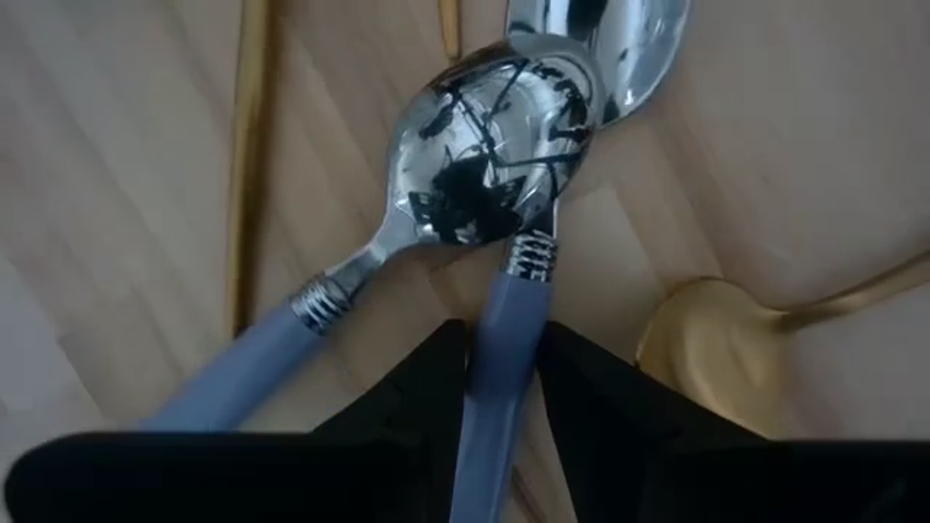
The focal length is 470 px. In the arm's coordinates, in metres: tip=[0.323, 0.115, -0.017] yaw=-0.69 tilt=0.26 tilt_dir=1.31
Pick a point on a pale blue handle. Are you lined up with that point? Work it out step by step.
Pale blue handle: pixel (499, 379)
Spot straight below the gripper: (511, 347)
Gap right in the image: about -0.003 m
Gap up in the image: about -0.005 m
Image right, in the arm's axes = (cos(yaw), sin(yaw)) = (cos(-0.69), sin(-0.69)) = (0.771, -0.637)
Image up, in the arm's axes = (-sin(yaw), cos(yaw)) = (0.637, 0.771)
Move = gap right * image right + gap up * image up = -0.003 * (0.771, -0.637) + (-0.005) * (0.637, 0.771) = (-0.005, -0.002) m
Target = tip + move = (0.323, 0.115) + (-0.005, -0.002) = (0.318, 0.113) m
Length of the move = sqrt((-0.005)^2 + (-0.002)^2) = 0.005 m
Lined up (within 0.02 m)? 0.005 < 0.02, so yes
